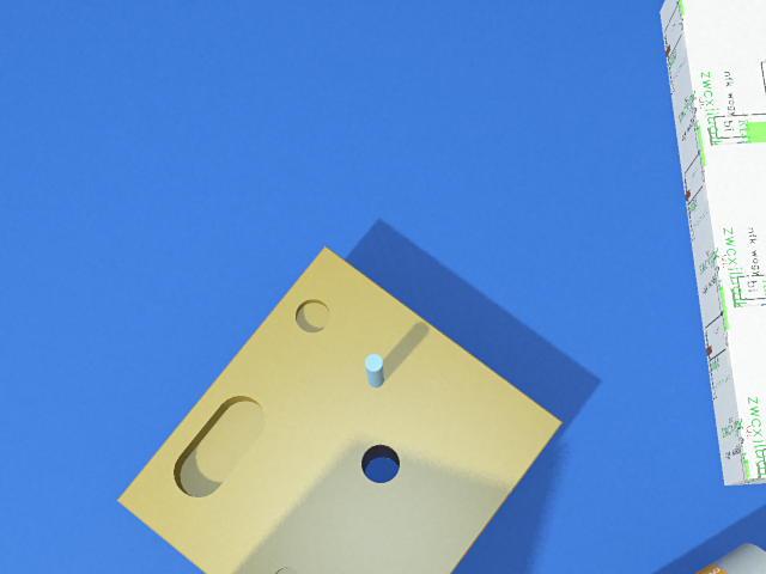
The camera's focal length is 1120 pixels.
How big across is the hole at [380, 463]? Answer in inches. 0.5
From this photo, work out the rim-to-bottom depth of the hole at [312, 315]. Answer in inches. 0.2
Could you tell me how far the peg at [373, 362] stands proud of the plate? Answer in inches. 1.3
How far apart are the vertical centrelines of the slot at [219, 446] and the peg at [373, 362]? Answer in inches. 2.4
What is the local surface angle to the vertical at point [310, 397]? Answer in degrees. 90
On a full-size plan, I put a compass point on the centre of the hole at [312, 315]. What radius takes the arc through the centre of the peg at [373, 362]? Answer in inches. 1.3
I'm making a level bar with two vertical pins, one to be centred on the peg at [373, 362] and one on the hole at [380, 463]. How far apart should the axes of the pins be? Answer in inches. 1.2
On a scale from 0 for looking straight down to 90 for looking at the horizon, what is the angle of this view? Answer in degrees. 15
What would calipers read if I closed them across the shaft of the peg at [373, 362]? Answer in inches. 0.2
